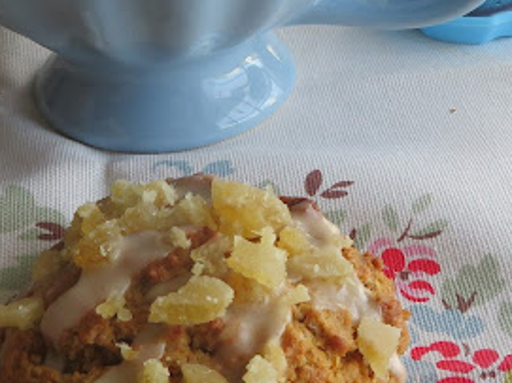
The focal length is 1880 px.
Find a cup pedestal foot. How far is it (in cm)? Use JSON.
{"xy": [165, 99], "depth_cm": 41.7}
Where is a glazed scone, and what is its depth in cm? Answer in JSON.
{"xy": [193, 365], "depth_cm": 32.6}
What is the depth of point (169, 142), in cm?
41.7
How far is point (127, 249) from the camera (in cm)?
34.6
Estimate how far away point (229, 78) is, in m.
0.422
